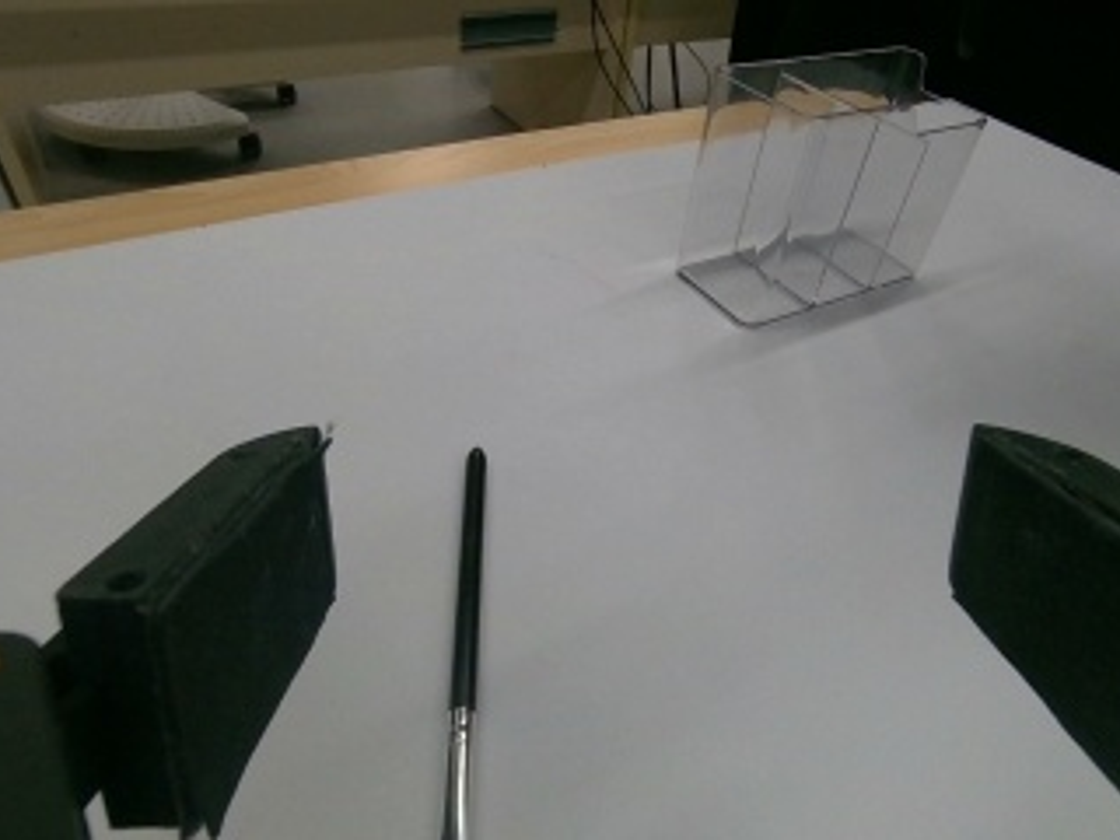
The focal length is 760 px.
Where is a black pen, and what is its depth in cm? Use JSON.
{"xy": [467, 596], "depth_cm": 22.8}
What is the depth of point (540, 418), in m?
0.30
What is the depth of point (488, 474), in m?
0.27
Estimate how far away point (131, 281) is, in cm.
34.3
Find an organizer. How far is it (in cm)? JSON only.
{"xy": [834, 152], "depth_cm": 30.6}
